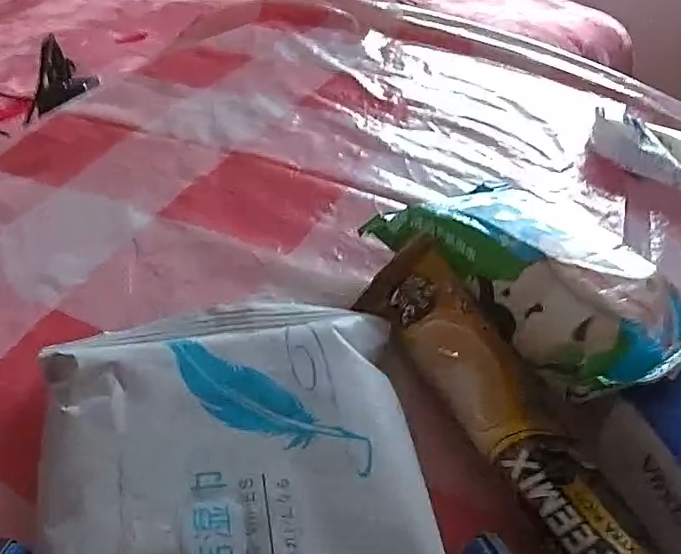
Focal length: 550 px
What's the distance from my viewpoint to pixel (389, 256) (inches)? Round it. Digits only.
7
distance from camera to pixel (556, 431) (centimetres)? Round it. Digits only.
12
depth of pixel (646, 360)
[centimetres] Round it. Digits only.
12
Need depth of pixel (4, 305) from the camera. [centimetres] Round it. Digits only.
16
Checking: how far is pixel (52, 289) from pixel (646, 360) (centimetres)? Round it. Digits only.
18
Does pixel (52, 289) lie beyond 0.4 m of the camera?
nope
